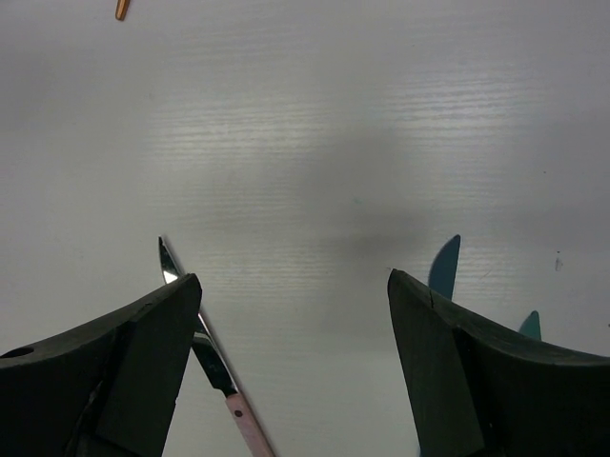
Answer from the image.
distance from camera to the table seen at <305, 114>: 211 mm.
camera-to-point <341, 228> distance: 222 mm.
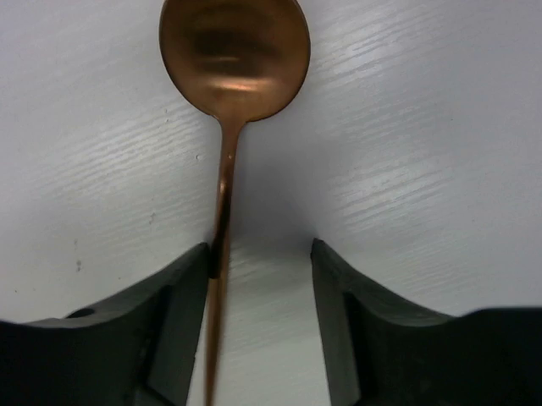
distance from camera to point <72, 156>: 138 mm.
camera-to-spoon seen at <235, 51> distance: 112 mm.
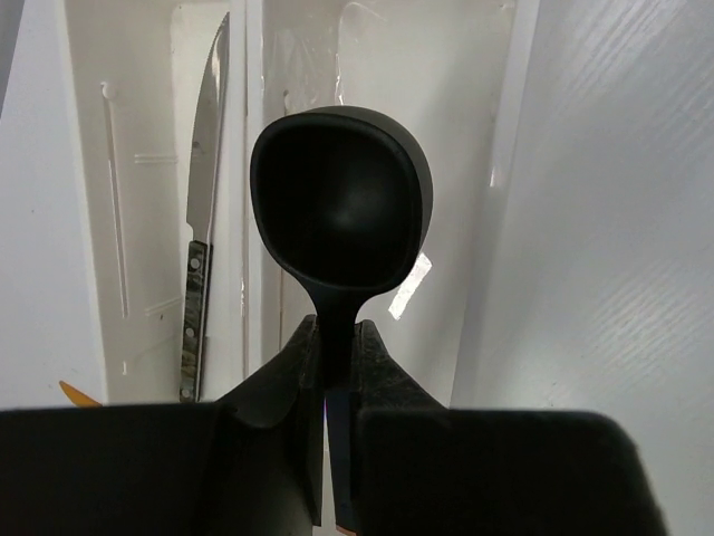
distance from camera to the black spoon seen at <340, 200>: 115 mm.
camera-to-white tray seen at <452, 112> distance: 190 mm.
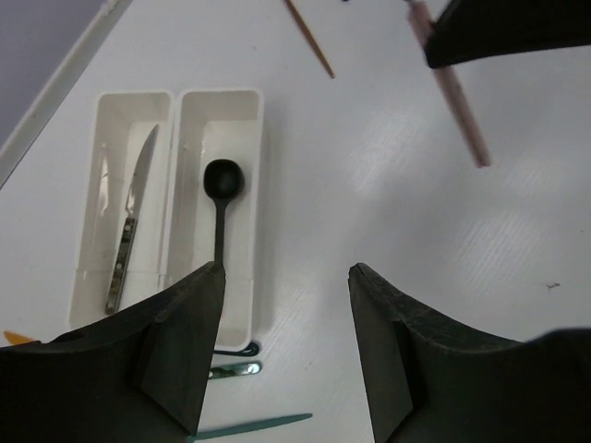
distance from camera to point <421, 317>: 86 mm.
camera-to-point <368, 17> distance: 442 mm.
